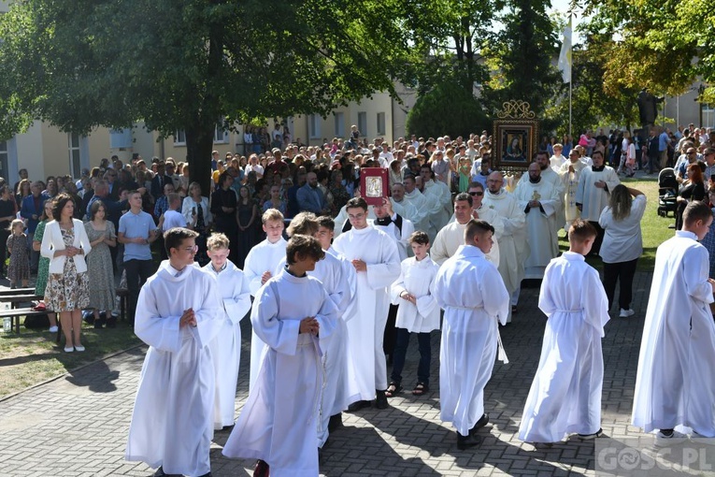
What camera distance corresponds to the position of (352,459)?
8.17m

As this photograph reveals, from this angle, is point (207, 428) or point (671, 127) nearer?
point (207, 428)

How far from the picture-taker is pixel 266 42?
771 inches

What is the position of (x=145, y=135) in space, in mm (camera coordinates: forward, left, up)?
(35938, 7589, 3694)

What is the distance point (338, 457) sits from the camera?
8242 millimetres

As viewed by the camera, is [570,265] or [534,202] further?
[534,202]

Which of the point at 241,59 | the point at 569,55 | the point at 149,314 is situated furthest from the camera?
the point at 569,55

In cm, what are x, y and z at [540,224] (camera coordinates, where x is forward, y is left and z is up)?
(1622, -296, 23)

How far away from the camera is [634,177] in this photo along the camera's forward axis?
36.9 meters

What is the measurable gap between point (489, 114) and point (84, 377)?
34579mm

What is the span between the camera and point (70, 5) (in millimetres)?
18453

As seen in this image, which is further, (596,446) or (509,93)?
(509,93)

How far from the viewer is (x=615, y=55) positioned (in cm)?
3148

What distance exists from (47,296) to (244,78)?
734 cm

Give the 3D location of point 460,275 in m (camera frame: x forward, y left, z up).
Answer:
(8.38, -0.86, -0.31)

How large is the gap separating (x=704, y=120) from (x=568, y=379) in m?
57.0

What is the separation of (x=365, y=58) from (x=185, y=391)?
49.0ft

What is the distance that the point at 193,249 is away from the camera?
25.6 ft

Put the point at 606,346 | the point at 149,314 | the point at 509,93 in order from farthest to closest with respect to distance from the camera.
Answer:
the point at 509,93 > the point at 606,346 > the point at 149,314

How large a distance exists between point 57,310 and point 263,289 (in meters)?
5.99

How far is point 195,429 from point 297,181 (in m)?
11.9

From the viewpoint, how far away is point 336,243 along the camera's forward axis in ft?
33.1

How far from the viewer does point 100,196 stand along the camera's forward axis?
16656 mm
